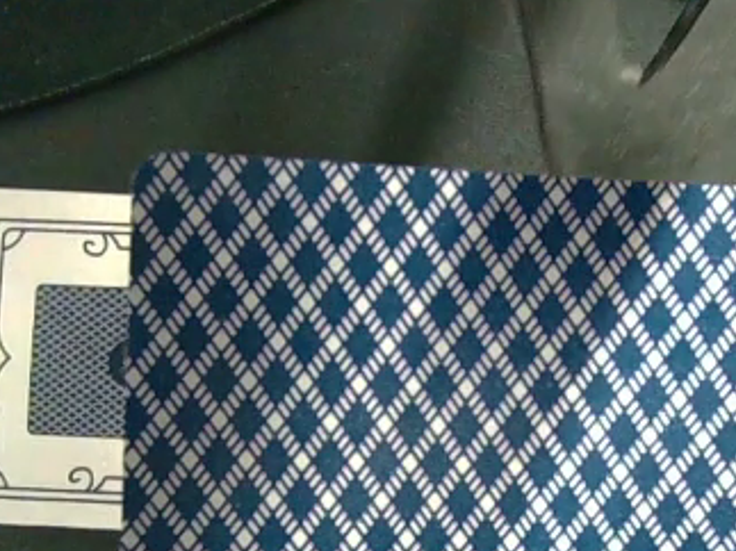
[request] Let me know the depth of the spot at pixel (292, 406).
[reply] about 2.8 in
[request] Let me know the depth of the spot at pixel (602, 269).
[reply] about 2.7 in
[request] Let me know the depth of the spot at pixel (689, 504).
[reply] about 2.6 in
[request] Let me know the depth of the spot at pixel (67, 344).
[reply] about 7.0 in
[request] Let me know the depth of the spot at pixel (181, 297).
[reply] about 2.8 in
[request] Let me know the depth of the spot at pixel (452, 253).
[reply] about 2.7 in
